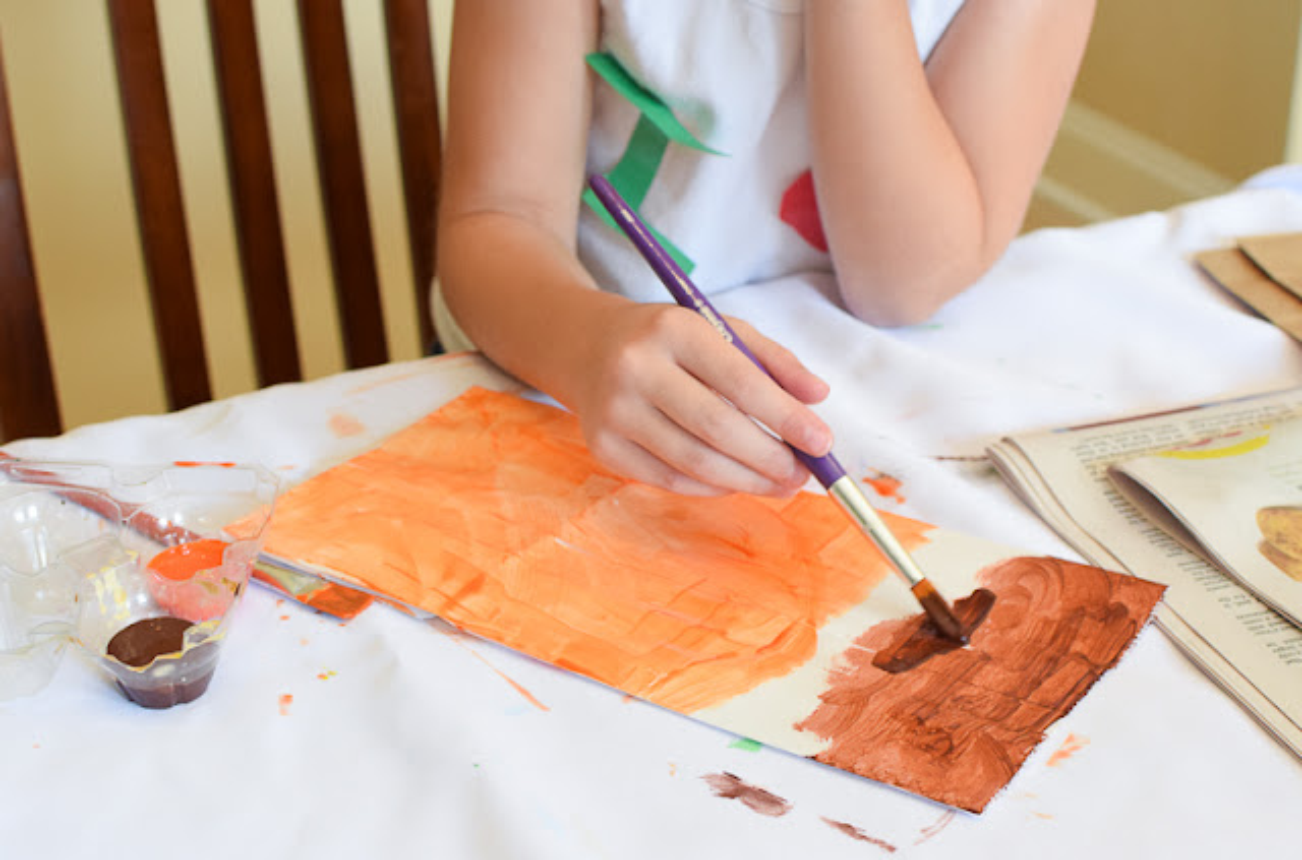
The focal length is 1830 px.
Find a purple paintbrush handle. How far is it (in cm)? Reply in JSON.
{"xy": [694, 299], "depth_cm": 60.2}
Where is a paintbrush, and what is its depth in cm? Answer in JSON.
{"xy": [812, 464], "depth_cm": 56.6}
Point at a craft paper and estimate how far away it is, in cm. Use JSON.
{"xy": [713, 598], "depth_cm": 55.4}
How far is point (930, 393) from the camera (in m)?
0.683
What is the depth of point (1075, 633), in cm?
53.4
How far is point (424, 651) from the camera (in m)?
0.533
